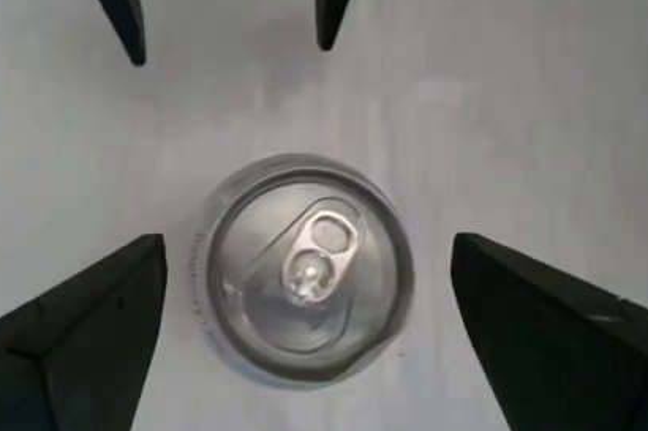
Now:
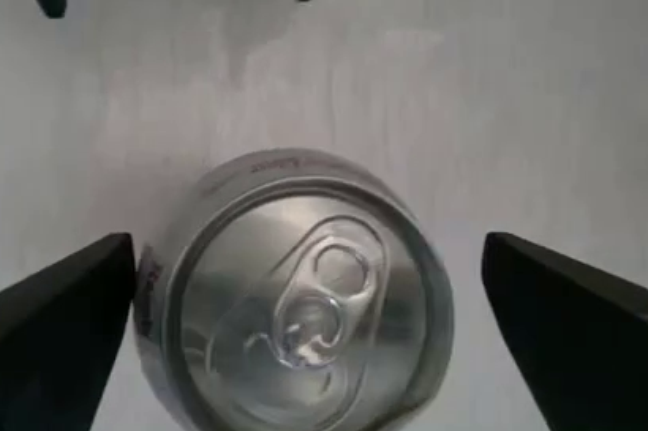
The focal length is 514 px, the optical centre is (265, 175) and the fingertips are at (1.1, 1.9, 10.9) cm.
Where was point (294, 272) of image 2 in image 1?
[297, 236]
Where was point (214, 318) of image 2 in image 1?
[240, 268]
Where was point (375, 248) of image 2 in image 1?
[355, 219]
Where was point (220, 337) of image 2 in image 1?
[245, 282]
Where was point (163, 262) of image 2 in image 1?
[204, 232]
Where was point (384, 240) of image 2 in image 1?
[363, 214]
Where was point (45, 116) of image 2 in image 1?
[123, 147]
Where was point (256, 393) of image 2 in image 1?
[273, 325]
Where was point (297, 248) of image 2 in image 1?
[299, 219]
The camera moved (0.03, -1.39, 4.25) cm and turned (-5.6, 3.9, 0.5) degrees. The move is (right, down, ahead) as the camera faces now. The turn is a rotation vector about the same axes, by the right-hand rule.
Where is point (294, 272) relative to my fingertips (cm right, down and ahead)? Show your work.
Same point in image 1: (297, 236)
Lens distortion: small
With the camera's turn undone = (297, 236) rotated by (5.6, -3.9, -0.5) degrees = (262, 185)
Shift in y = 185 - 272 = -87 px
Pixels from centre = 185 - 175 = 10 px
Depth = (focal length × move down - pixels from centre × move ahead) / shift = (514 × (-1.39) - 10 × 4.25) / (-87) = (-714.46 - 42.5) / (-87) = -756.96 / (-87) = 8.7 cm
Right of the camera = (x - centre x) × depth / focal length = (294 - 265) × 8.7 / 514 = 0.5 cm
Down from the camera = (y - centre y) × depth / focal length = (272 - 175) × 8.7 / 514 = 1.6 cm
Offset = (right, down, depth) - fingertips = (0.5, 1.6, 8.7) - (1.1, 1.9, 10.9) = (-0.6, -0.3, -2.2) cm
Would the fingertips close on that exact spot? yes
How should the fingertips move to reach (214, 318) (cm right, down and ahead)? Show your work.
Same point in image 1: (240, 268)
Lens distortion: small
With the camera's turn undone = (240, 268) rotated by (5.6, -3.9, -0.5) degrees = (206, 218)
Shift in y = 218 - 318 = -100 px
Pixels from centre = 218 - 175 = 43 px
Depth = (focal length × move down - pixels from centre × move ahead) / shift = (514 × (-1.39) - 43 × 4.25) / (-100) = (-714.46 - 182.75) / (-100) = -897.21 / (-100) = 9.0 cm
Right of the camera = (x - centre x) × depth / focal length = (214 - 265) × 9.0 / 514 = -0.9 cm
Down from the camera = (y - centre y) × depth / focal length = (318 - 175) × 9.0 / 514 = 2.5 cm
Offset = (right, down, depth) - fingertips = (-0.9, 2.5, 9.0) - (1.1, 1.9, 10.9) = (-2.0, 0.6, -1.9) cm
Would the fingertips close on that exact spot? yes
